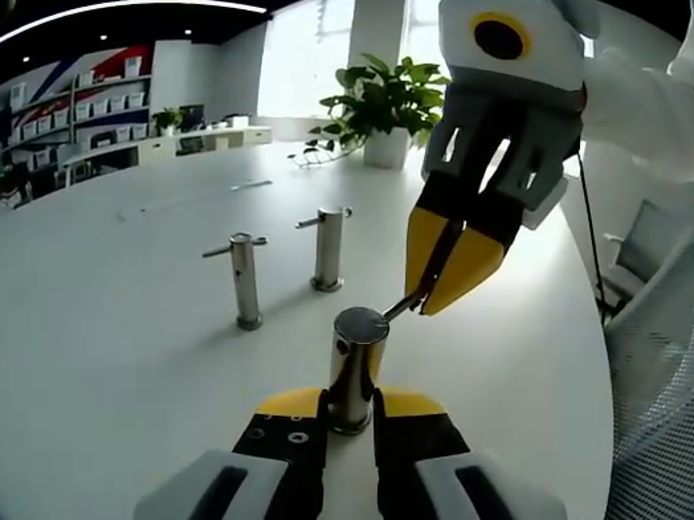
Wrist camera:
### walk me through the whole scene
Two grippers with yellow and black fingers are working at a white table, one holding an upright metal post and the other holding a thin rod at its top. Two more metal posts with rods through them stand nearby. Behind them are a leafy potted plant, bright windows, shelves and some office chairs.

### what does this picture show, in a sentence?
Two robot grippers handling a metal post and a thin rod on a white table in an office-like room.

### From where this photo was taken, how far away is pixel [523, 142]? I need it in m.
0.111

### What depth would a depth sensor at the camera report for the potted plant at [383, 105]? I need it in m.
0.711

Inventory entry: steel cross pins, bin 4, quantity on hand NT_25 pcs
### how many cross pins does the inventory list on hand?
The inventory lists NT_25 pcs on hand.

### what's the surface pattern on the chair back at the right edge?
Fine perforated mesh

